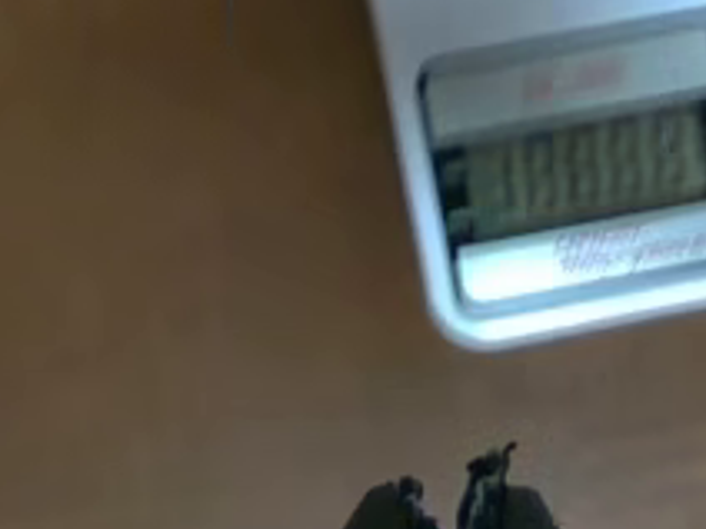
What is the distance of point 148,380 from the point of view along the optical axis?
0.839ft

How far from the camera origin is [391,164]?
9.95 inches

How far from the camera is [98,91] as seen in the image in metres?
0.262

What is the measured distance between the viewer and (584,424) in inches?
9.60

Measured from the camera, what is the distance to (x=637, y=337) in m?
0.244

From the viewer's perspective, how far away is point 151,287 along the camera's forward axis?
0.257 m

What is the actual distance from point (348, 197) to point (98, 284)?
6.1cm

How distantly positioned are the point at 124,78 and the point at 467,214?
3.56 inches

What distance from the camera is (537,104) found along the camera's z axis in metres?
0.230

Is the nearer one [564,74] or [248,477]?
[564,74]

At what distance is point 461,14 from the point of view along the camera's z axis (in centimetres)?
23.1

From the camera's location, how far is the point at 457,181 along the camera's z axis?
0.764 ft

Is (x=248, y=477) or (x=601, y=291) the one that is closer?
(x=601, y=291)

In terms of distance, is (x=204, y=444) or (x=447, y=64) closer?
(x=447, y=64)

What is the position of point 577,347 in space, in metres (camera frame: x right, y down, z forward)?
(0.051, 0.019, 0.245)

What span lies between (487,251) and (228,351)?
0.065 m

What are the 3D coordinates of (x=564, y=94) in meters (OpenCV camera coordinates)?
(0.046, -0.037, 0.229)

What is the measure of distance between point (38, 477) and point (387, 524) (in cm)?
18.8

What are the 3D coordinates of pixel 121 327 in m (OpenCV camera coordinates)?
(-0.052, 0.014, 0.257)

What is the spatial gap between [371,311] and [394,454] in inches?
1.28
